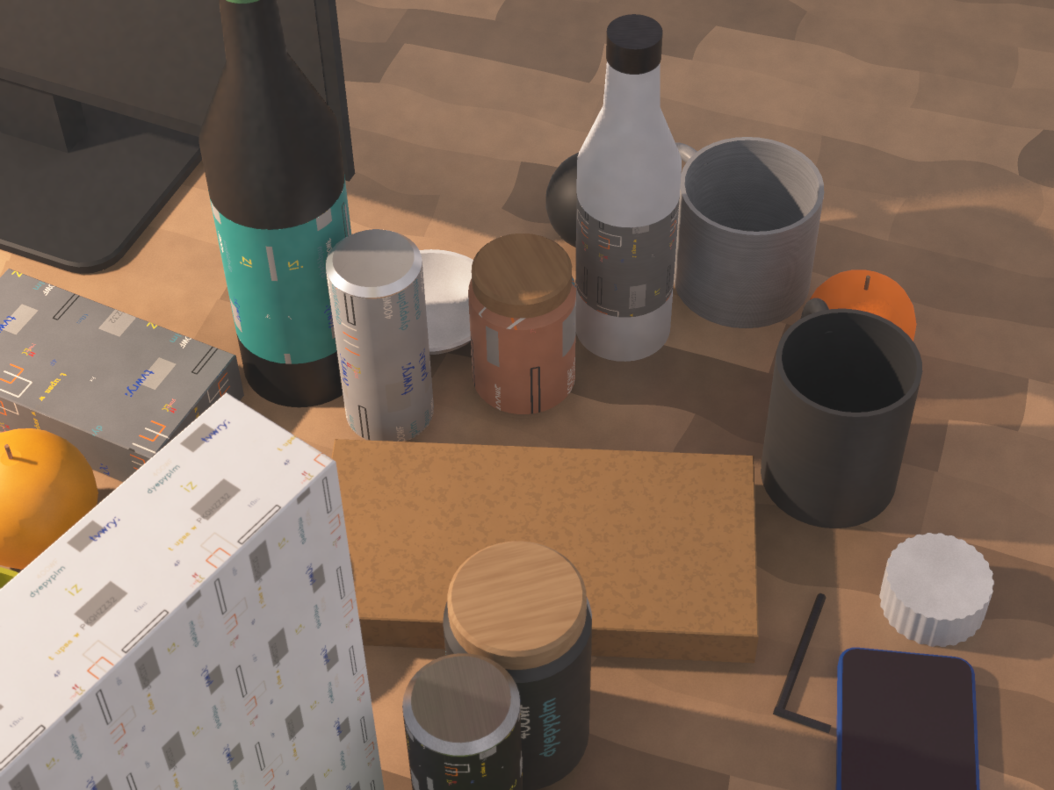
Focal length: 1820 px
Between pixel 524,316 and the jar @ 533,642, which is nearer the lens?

the jar @ 533,642

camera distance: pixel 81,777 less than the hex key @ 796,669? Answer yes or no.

yes

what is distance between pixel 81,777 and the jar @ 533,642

254 mm

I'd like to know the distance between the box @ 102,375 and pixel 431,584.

245 mm

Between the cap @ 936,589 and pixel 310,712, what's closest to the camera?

pixel 310,712

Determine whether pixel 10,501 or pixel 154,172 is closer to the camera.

pixel 10,501

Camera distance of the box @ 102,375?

1072 mm

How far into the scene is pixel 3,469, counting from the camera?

983 mm

